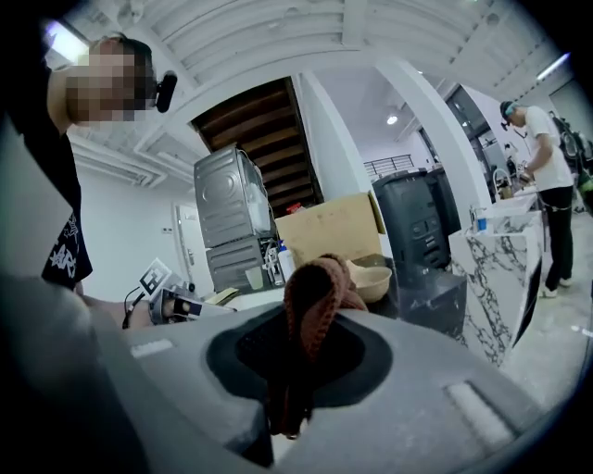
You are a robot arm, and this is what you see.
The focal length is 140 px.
Query: At what distance from the camera does pixel [255, 252] appear? In feet, please. A rough figure will do.
Result: 3 feet
Query: Pixel [260, 163] closer than pixel [248, 235]? True or false?
Result: false
Query: Along the viewing direction, how far away is pixel [288, 128]? In feet, please. A rough figure will do.
Result: 6 feet
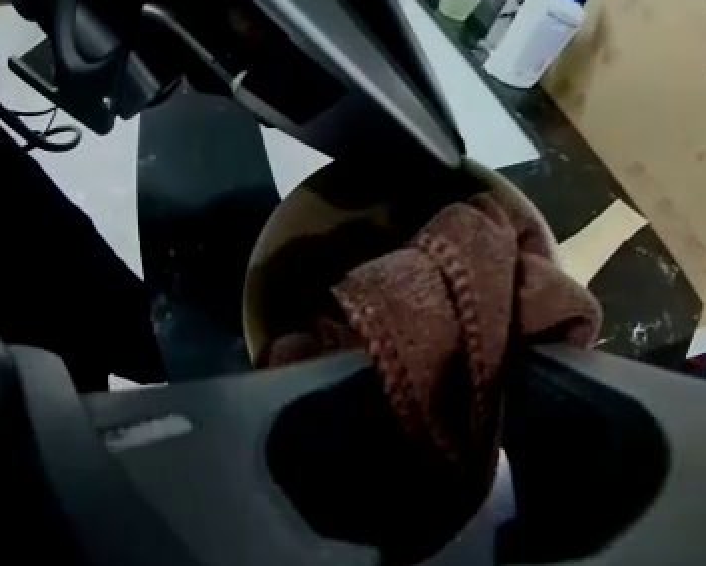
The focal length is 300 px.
Query: At what distance from the camera does pixel [664, 235] appear? In feet, please. A rough figure will do.
Result: 1 foot
Query: Pixel [450, 29] closer than pixel [225, 181]? True or false?
Result: false
Query: Along the viewing direction, how far away is pixel [468, 11]? In feet, please. A rough figure will do.
Result: 1 foot
